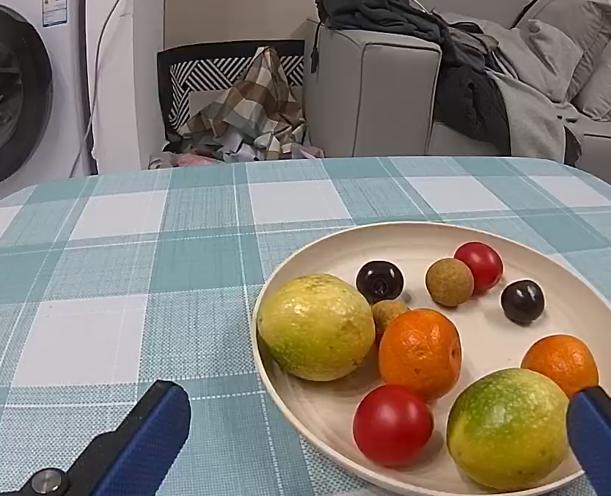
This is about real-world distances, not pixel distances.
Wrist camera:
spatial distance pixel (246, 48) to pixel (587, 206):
135 cm
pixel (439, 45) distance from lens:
92 cm
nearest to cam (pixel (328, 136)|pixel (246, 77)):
pixel (328, 136)
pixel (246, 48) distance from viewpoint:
147 cm
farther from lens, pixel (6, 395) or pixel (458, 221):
pixel (458, 221)
